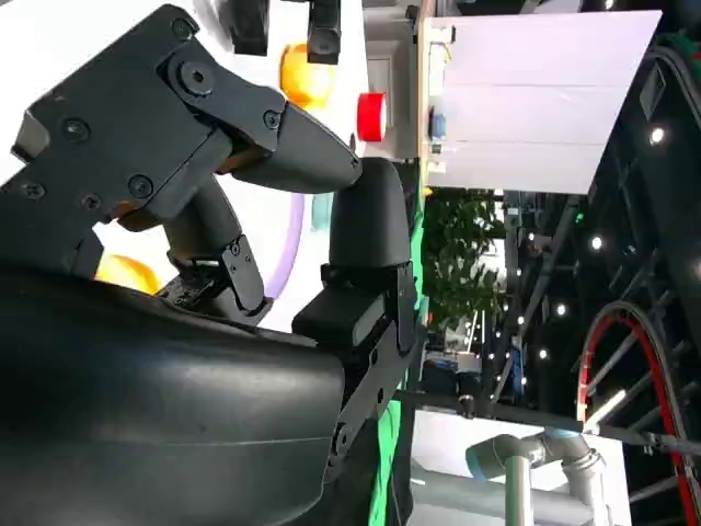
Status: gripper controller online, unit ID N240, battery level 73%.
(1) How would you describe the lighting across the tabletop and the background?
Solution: Bright tabletop, dark background with small lights
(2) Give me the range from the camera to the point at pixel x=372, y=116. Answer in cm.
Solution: 87 cm
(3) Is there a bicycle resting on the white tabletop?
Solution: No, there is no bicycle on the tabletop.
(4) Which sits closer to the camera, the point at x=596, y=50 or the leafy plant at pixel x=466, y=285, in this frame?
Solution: the point at x=596, y=50
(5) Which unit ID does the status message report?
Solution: The status message reports the unit ID as N240.
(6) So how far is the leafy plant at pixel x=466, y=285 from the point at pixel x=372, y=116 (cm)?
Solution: 385 cm
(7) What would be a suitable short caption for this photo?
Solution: Black robotic hand above a white table
